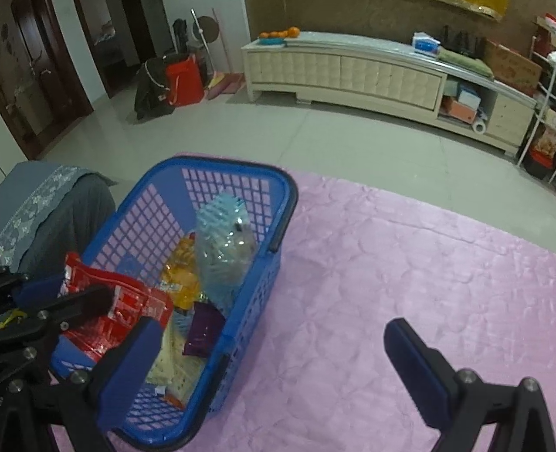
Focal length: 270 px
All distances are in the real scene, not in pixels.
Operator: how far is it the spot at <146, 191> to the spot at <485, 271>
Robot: 45 cm
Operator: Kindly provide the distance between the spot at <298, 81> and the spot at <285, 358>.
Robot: 145 cm
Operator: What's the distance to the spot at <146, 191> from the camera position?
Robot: 27 cm
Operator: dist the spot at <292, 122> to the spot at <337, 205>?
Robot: 108 cm
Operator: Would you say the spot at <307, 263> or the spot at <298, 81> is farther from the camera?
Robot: the spot at <298, 81>
